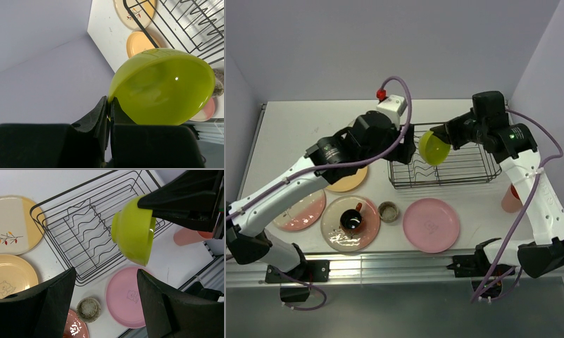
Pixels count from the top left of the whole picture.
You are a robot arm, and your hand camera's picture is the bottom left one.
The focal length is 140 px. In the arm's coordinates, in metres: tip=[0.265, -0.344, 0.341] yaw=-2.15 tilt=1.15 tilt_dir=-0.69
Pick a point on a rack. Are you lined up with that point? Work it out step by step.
Rack: at (52, 245)
Going straight down, the gripper lands at: (86, 284)
Offset right in the picture ≈ -0.119 m
Offset up in the picture ≈ 0.124 m
Picture right, in the arm's axes = (cos(yaw), sin(yaw)) = (cos(-2.15), sin(-2.15)) = (-0.547, -0.837)
Picture up, in the arm's axes = (-sin(yaw), cos(yaw)) = (0.837, -0.547)
Move = offset right × picture right + offset up × picture up = -0.119 × (-0.547, -0.837) + 0.124 × (0.837, -0.547) = (0.169, 0.032) m
Goal = tip + move = (0.265, -0.344) + (0.169, 0.032) = (0.434, -0.312) m
Length of the move = √(0.169² + 0.032²) = 0.172 m
Lined up (within 0.02 m)? 0.172 ≥ 0.02, so no
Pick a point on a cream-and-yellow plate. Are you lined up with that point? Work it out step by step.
Cream-and-yellow plate: at (13, 226)
Going straight down, the gripper lands at: (86, 284)
Offset right in the picture ≈ -0.245 m
Offset up in the picture ≈ 0.177 m
Picture right, in the arm's axes = (cos(yaw), sin(yaw)) = (cos(-2.15), sin(-2.15)) = (-0.547, -0.837)
Picture up, in the arm's axes = (-sin(yaw), cos(yaw)) = (0.837, -0.547)
Move = offset right × picture right + offset up × picture up = -0.245 × (-0.547, -0.837) + 0.177 × (0.837, -0.547) = (0.282, 0.108) m
Goal = tip + move = (0.265, -0.344) + (0.282, 0.108) = (0.547, -0.236) m
Length of the move = √(0.282² + 0.108²) = 0.302 m
Lined up (within 0.02 m)? 0.302 ≥ 0.02, so no
